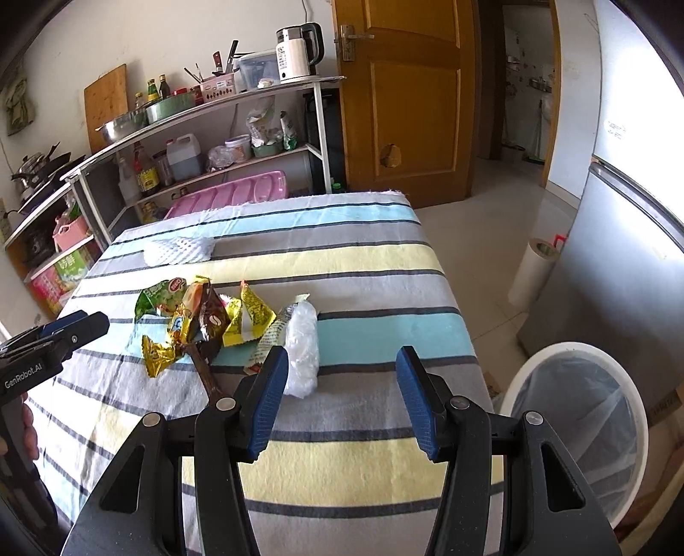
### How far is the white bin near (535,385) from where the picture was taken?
about 22.7 centimeters

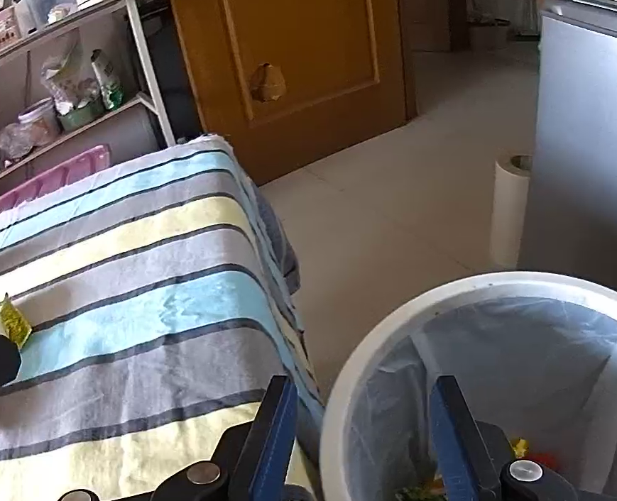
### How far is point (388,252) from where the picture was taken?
about 106.0 centimeters

